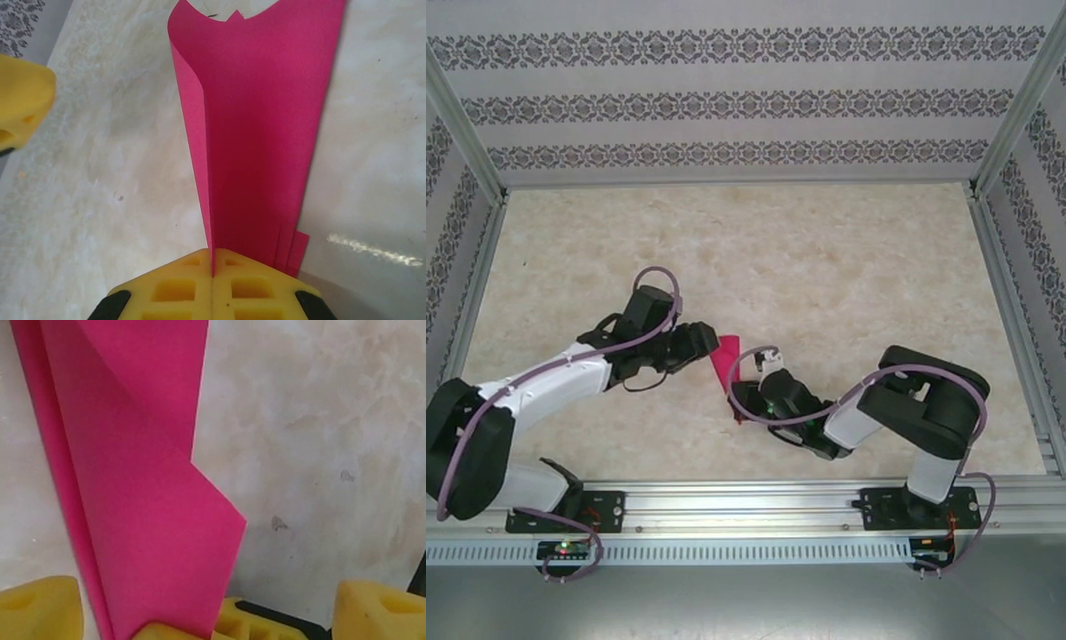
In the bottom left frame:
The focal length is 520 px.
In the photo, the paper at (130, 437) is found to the left of the gripper.
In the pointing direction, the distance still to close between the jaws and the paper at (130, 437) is 6 centimetres.
